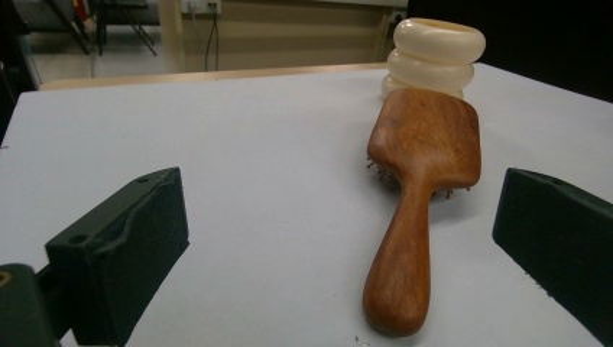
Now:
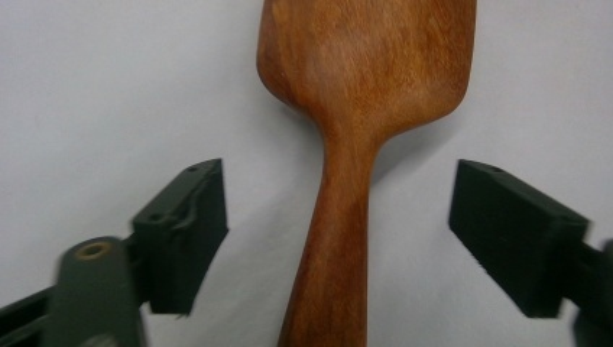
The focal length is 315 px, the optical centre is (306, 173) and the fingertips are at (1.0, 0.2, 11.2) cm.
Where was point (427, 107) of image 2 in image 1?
[460, 174]
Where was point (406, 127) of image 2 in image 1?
[447, 183]
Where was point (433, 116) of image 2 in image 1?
[463, 182]
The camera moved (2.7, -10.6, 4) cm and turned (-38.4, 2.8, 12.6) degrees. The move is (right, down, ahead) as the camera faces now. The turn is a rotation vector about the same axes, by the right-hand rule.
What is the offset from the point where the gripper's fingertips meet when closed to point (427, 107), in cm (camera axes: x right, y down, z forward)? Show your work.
Match in image 1: (460, 174)
Lens distortion: small
With the camera's turn undone = (460, 174) rotated by (38.4, -2.8, -12.6) degrees = (454, -118)
Shift in y = -118 - 107 = -225 px
Pixels from centre = -118 - 173 = -291 px
Depth = (focal length · move down - pixels from centre · move ahead) / shift = (315 · (-10.6) - (-291) · 4) / (-225) = (-3339 - (-1164)) / (-225) = -2175 / (-225) = 9.7 cm
Right of the camera = (x - centre x) · depth / focal length = (427 - 306) · 9.7 / 315 = 3.7 cm
Down from the camera = (y - centre y) · depth / focal length = (107 - 173) · 9.7 / 315 = -2.0 cm
Offset = (right, down, depth) - fingertips = (3.7, -2.0, 9.7) - (1.0, 0.2, 11.2) = (2.7, -2.2, -1.5) cm
Between the fingers? no
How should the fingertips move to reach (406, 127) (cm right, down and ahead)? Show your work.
Match in image 1: (447, 183)
Lens distortion: small
With the camera's turn undone = (447, 183) rotated by (38.4, -2.8, -12.6) degrees = (436, -99)
Shift in y = -99 - 127 = -226 px
Pixels from centre = -99 - 173 = -272 px
Depth = (focal length · move down - pixels from centre · move ahead) / shift = (315 · (-10.6) - (-272) · 4) / (-226) = (-3339 - (-1088)) / (-226) = -2251 / (-226) = 10.0 cm
Right of the camera = (x - centre x) · depth / focal length = (406 - 306) · 10.0 / 315 = 3.2 cm
Down from the camera = (y - centre y) · depth / focal length = (127 - 173) · 10.0 / 315 = -1.5 cm
Offset = (right, down, depth) - fingertips = (3.2, -1.5, 10.0) - (1.0, 0.2, 11.2) = (2.2, -1.7, -1.2) cm
Between the fingers? no
